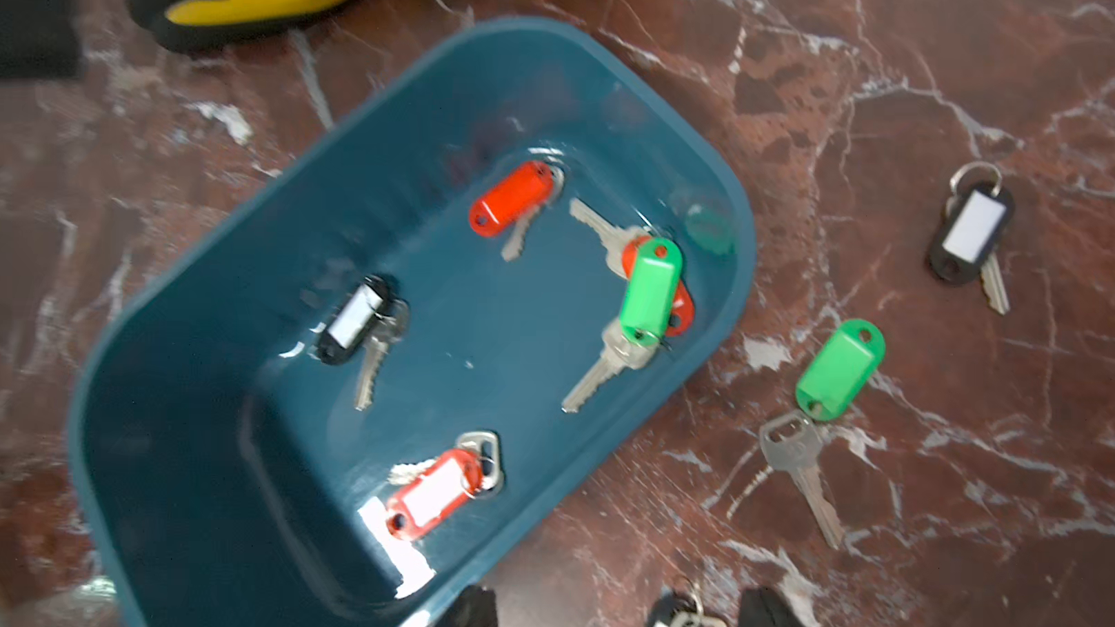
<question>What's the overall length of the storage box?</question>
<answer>9.6 inches</answer>
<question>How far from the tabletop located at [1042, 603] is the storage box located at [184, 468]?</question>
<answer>13.7 inches</answer>
